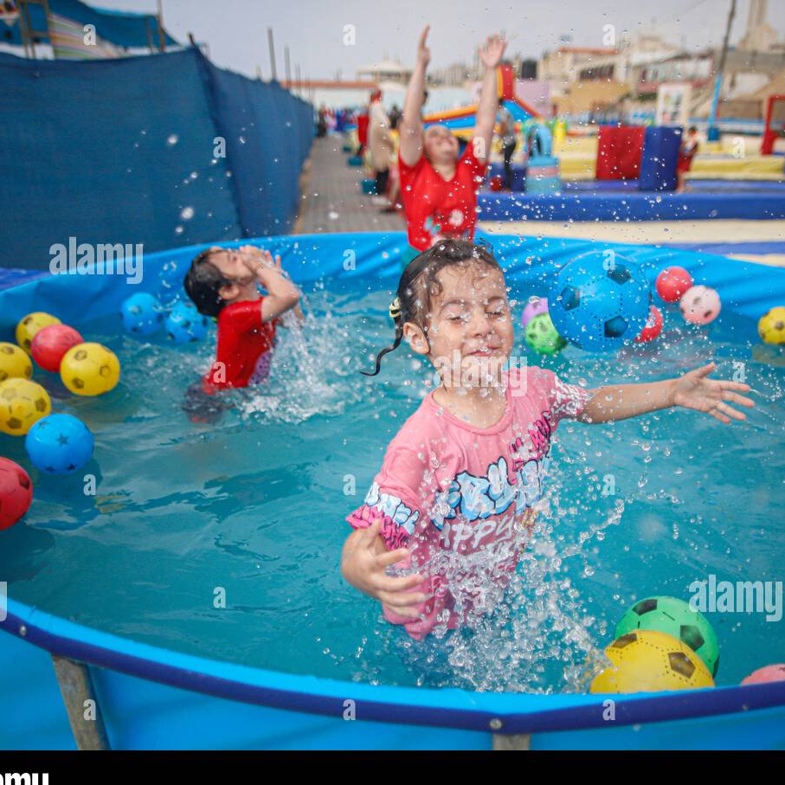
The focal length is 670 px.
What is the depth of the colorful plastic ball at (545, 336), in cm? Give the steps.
Edges: (530, 318), (553, 355)
Real size ≈ 31.5 cm
Size in the image = sqrt((553 - 530)^2 + (355 - 318)^2) = 44 px
Distance from the camera = focal length * real size / size in the image = 670 * 31.5 / 44 = 479.7 cm
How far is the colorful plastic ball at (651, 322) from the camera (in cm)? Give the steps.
Edges: (656, 307), (640, 343)
Real size ≈ 29.0 cm
Size in the image = sqrt((656 - 640)^2 + (343 - 307)^2) = 39 px
Distance from the camera = focal length * real size / size in the image = 670 * 29.0 / 39 = 498.2 cm
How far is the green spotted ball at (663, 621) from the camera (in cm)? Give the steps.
Edges: (620, 618), (719, 655)
Real size ≈ 34.8 cm
Size in the image = sqrt((719 - 620)^2 + (655 - 618)^2) = 106 px
Distance from the camera = focal length * real size / size in the image = 670 * 34.8 / 106 = 220.0 cm
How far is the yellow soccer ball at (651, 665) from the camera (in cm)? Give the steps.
Edges: (590, 682), (714, 682)
Real size ≈ 35.6 cm
Size in the image = 714 - 590 = 124 px
Distance from the camera = focal length * real size / size in the image = 670 * 35.6 / 124 = 192.4 cm
